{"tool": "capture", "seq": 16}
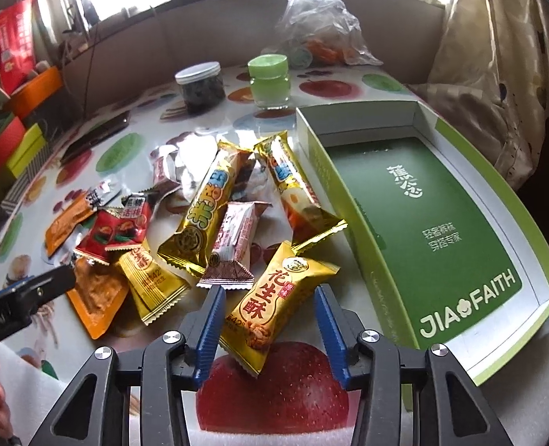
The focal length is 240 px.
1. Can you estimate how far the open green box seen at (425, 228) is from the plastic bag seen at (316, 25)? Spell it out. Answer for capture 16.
forty-one centimetres
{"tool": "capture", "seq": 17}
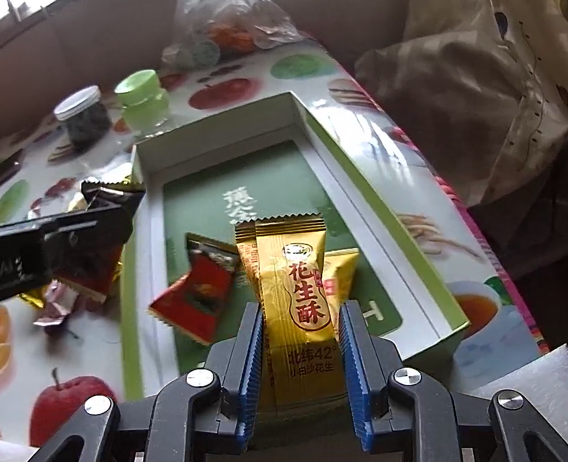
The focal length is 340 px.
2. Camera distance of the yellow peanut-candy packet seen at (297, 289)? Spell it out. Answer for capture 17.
twelve centimetres
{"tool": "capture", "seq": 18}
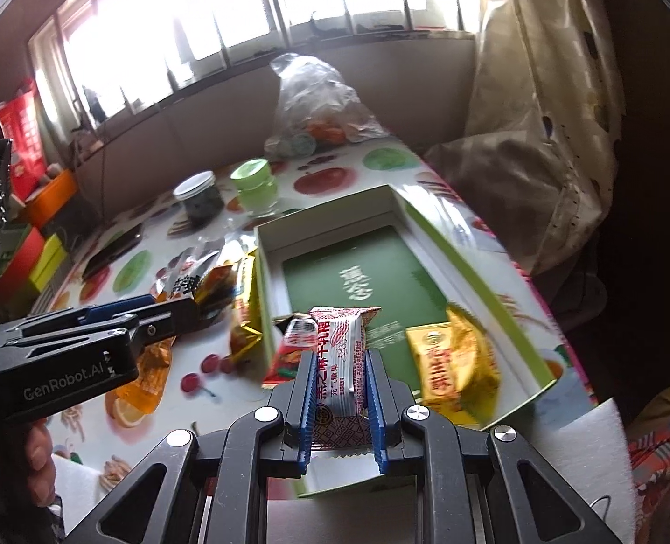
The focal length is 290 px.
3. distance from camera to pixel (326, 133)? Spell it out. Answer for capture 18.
forty-nine centimetres
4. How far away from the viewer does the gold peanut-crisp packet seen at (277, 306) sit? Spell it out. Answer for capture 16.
eleven centimetres
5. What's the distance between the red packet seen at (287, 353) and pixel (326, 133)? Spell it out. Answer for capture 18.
forty-five centimetres
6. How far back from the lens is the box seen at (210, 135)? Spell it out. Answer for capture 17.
twenty-nine centimetres
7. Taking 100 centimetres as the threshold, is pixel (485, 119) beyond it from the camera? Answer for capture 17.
no
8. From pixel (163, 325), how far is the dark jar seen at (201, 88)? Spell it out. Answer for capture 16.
thirty-one centimetres
